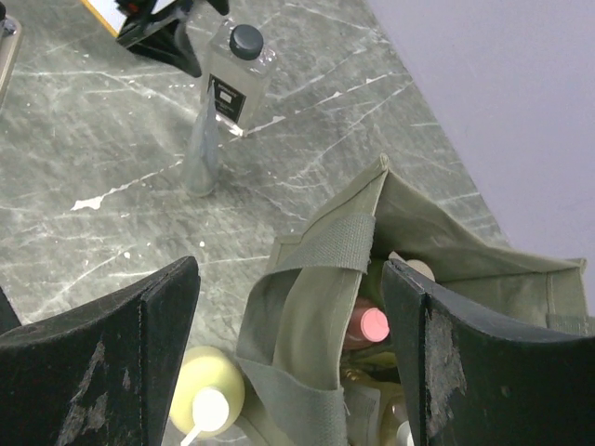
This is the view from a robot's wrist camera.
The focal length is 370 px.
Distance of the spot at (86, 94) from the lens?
494 mm
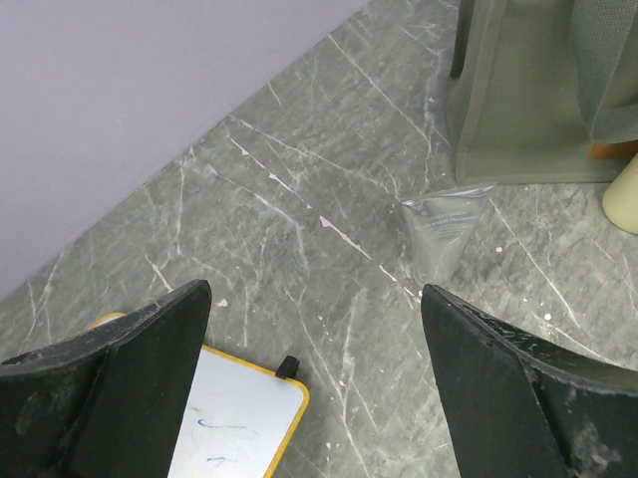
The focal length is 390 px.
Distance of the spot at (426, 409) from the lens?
425 mm
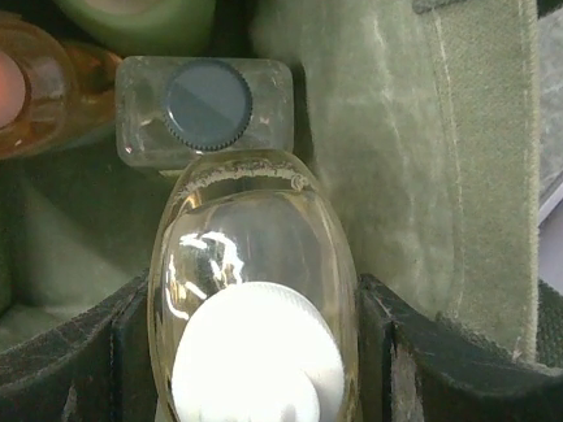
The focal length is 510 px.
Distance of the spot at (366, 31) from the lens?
146 mm
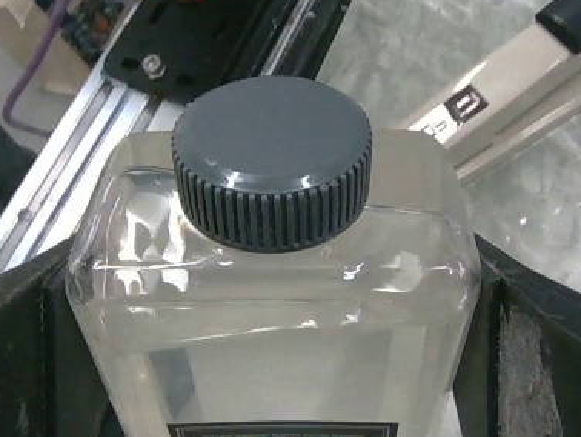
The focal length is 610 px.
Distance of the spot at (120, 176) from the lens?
114 mm
